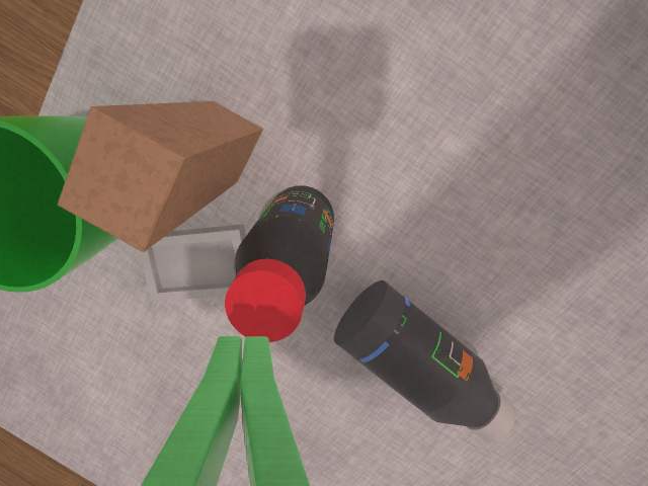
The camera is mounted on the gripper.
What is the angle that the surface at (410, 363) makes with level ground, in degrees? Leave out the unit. 8
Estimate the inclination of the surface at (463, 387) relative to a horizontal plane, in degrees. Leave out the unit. 28
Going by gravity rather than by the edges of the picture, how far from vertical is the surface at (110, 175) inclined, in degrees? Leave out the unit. 90
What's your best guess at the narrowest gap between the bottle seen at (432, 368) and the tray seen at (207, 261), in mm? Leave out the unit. 61
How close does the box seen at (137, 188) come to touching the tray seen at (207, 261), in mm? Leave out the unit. 28
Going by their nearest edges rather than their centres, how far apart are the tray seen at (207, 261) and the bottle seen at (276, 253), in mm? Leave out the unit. 17
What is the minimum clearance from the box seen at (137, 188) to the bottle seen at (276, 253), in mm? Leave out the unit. 26
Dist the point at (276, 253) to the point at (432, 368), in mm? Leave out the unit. 137
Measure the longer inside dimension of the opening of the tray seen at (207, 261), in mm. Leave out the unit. 60
